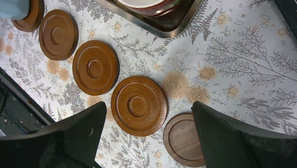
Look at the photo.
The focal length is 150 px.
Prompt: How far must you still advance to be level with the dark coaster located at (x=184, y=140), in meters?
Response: Around 0.009 m forward.

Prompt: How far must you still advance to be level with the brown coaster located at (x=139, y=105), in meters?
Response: Around 0.066 m forward.

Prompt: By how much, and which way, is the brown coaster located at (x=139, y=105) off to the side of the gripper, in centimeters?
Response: 1.9 cm to the left, approximately.

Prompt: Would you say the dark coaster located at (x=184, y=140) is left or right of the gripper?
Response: Easy: right.

